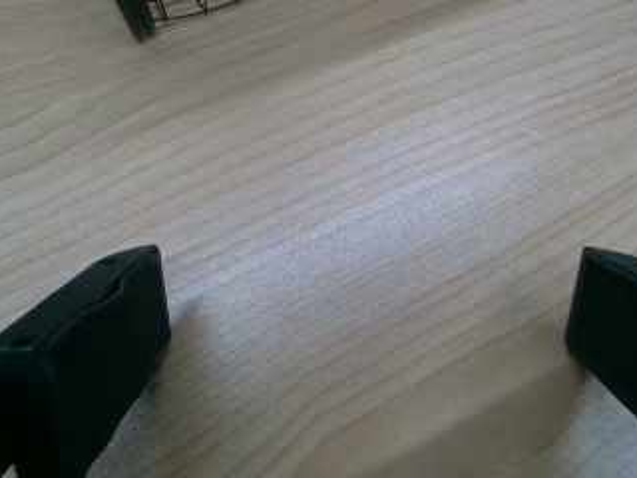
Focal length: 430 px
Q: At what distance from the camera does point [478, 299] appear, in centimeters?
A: 10.2 cm
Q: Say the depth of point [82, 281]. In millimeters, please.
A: 72 mm
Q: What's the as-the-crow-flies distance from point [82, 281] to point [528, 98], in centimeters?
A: 12.9 cm
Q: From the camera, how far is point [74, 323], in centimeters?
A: 6.1 cm
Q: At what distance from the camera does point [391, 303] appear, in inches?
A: 4.0 in
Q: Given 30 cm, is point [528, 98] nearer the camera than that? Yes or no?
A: Yes
